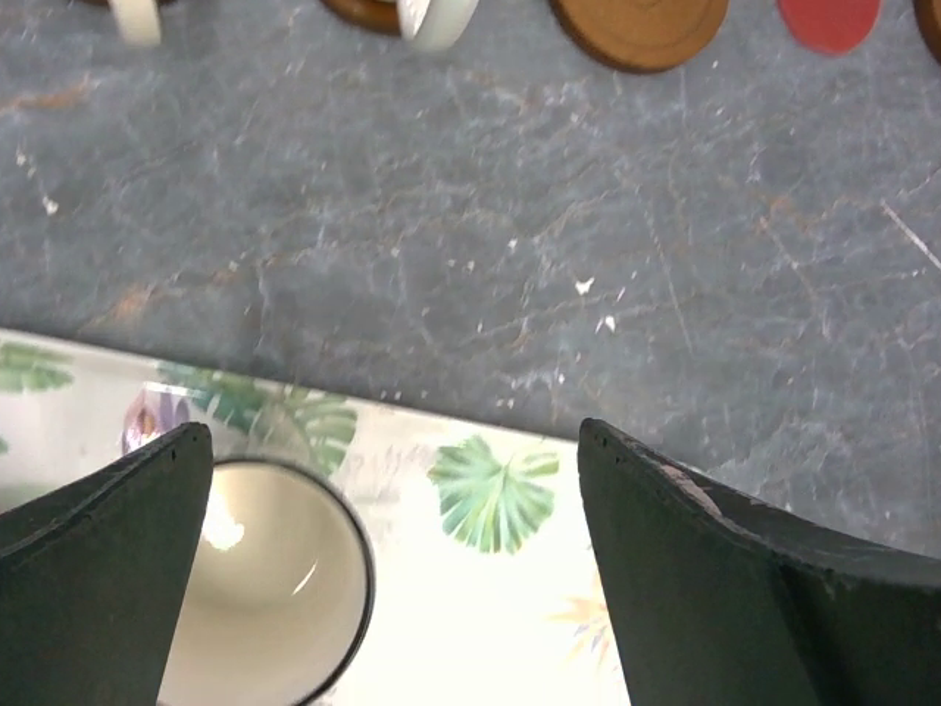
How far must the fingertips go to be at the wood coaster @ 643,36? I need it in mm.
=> The gap is 305 millimeters.
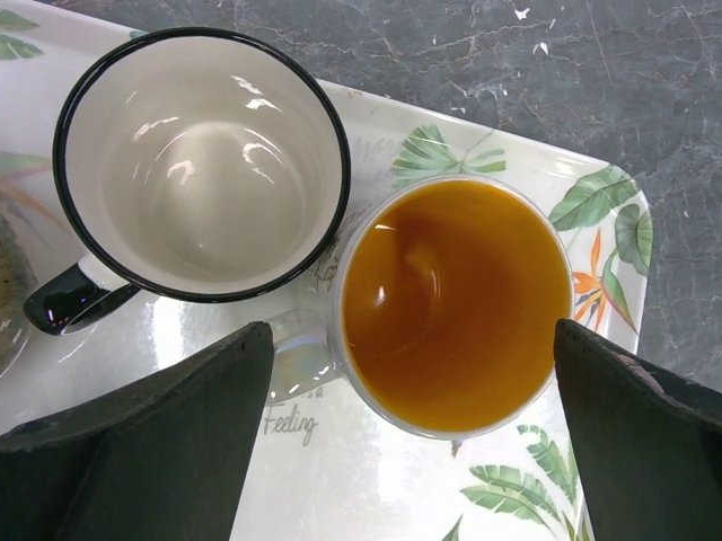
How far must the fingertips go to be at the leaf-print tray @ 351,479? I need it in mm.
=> The gap is 161 millimeters.
